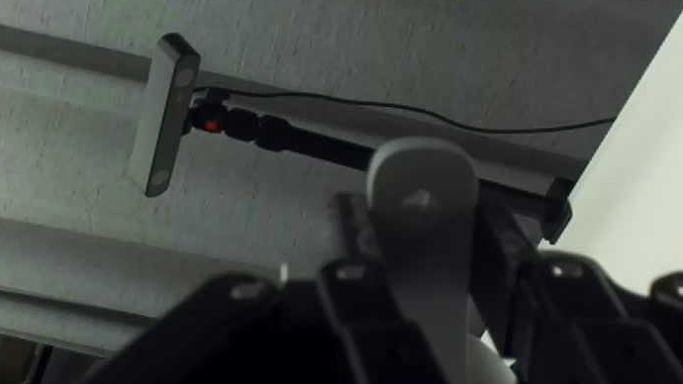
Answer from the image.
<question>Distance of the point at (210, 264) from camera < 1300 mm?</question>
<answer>No</answer>
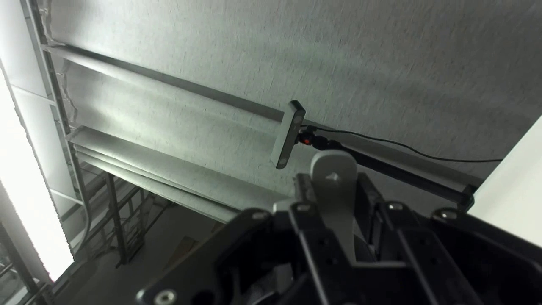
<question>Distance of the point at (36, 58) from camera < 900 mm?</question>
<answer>No</answer>
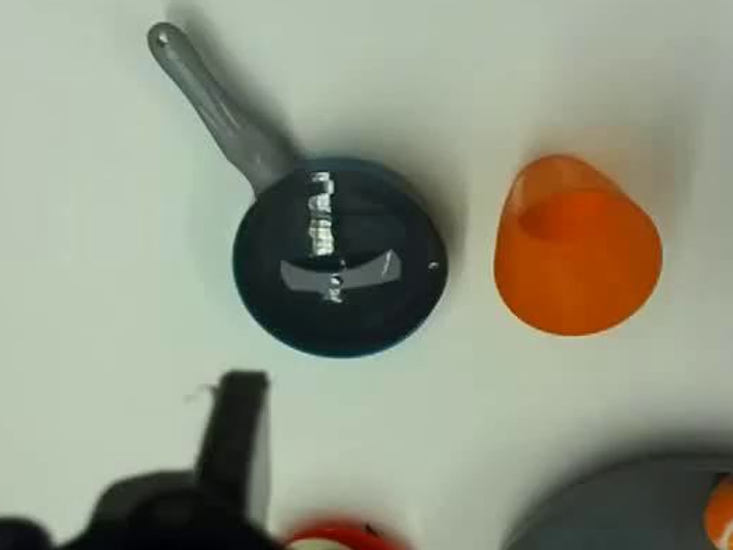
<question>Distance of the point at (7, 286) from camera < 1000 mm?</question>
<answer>Yes</answer>
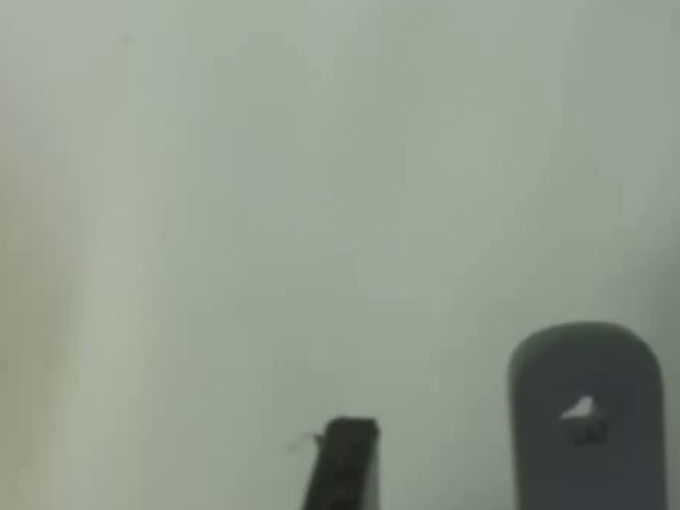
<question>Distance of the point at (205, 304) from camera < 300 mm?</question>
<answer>Yes</answer>
